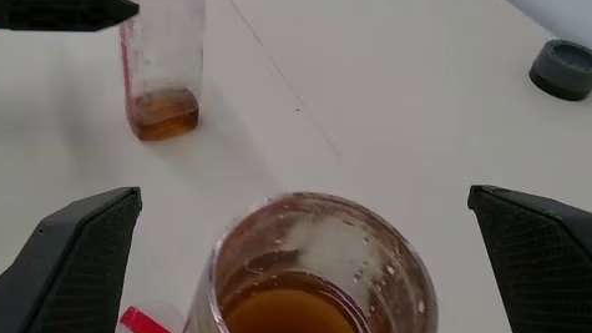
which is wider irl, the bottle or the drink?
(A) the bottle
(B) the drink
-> A
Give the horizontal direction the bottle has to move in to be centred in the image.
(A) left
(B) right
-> B
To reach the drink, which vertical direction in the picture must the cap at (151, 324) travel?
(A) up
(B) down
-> A
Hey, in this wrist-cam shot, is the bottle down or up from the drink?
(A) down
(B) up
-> B
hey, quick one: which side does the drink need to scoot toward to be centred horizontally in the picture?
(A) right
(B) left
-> A
